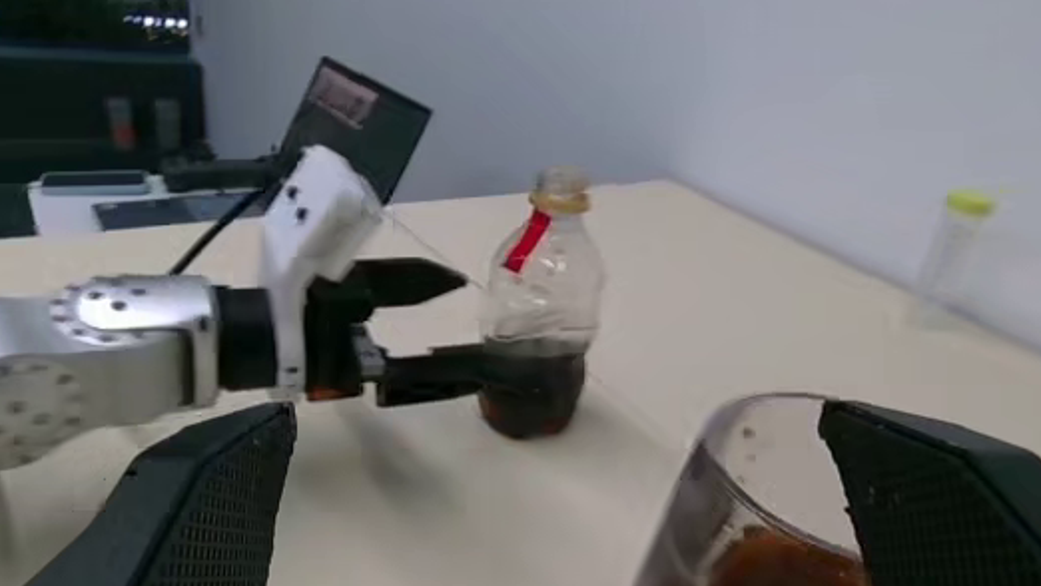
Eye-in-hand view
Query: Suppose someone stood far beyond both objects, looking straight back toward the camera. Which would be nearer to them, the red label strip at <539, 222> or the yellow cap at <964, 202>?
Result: the yellow cap
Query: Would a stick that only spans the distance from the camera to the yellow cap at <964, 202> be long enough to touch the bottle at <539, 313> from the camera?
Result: yes
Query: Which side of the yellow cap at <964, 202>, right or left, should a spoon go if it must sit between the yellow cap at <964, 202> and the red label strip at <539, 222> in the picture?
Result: left
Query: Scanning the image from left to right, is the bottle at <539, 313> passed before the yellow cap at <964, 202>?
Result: yes
